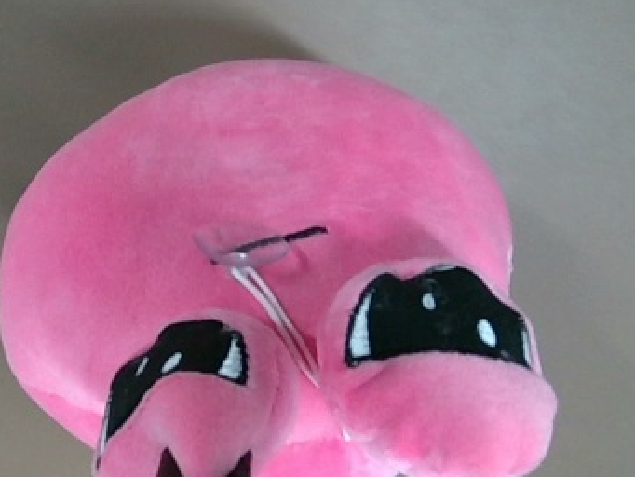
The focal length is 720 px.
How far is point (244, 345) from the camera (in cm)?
17.2
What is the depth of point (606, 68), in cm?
40.4
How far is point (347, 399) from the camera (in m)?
0.170
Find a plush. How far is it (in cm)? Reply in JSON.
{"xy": [256, 263], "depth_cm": 22.2}
